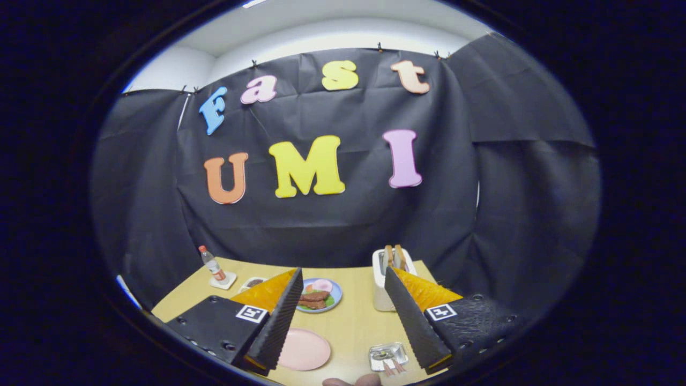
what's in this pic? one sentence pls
A fisheye view of two gripper fingers over a wooden table with food and tableware, in front of a black curtain with colourful letters on it.
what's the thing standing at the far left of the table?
a bottle with a red cap
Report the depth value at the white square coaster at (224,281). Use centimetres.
50.4 centimeters
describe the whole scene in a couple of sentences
Two black gripper fingers with orange inserts and square markers reach over a light wooden table holding a bottle, a plate of food, a pink plate, a white container and a small metallic tray. Behind it hangs a black curtain with large colourful letters spelling "Fast UMI". The view is a round fisheye image with dark edges.
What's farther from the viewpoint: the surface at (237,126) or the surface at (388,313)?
The surface at (237,126)
